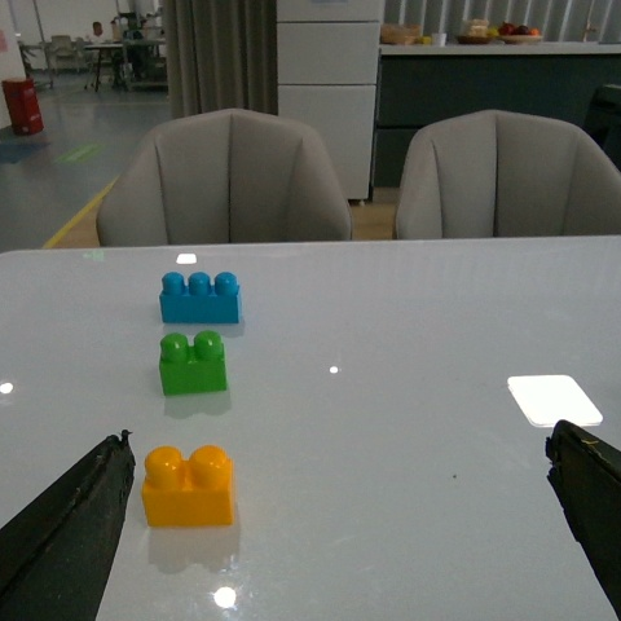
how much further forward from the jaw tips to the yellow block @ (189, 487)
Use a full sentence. Only counting the approach direction, the yellow block @ (189, 487) is forward of the fingertip plane by 18.0 cm.
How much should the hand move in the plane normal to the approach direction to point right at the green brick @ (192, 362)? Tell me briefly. Go 9.3 cm left and 21.8 cm down.
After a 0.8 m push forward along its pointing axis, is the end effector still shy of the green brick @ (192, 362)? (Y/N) N
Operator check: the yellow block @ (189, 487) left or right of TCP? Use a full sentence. With the gripper as reference, the yellow block @ (189, 487) sits to the left.
